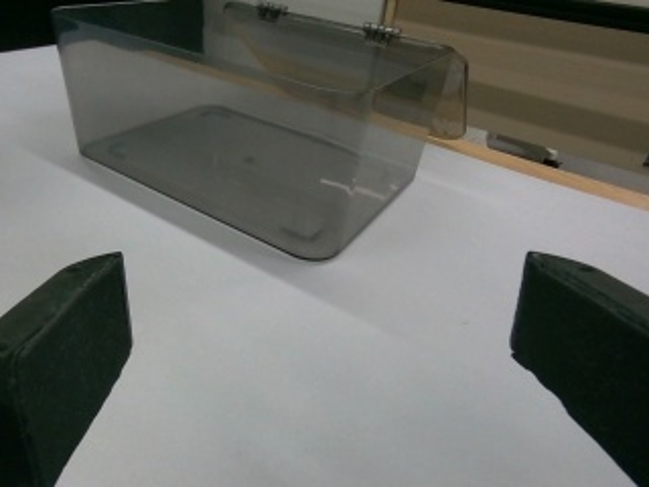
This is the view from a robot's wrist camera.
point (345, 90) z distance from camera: 0.370 metres
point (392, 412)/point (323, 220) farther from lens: Point (323, 220)
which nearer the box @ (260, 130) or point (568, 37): The box @ (260, 130)
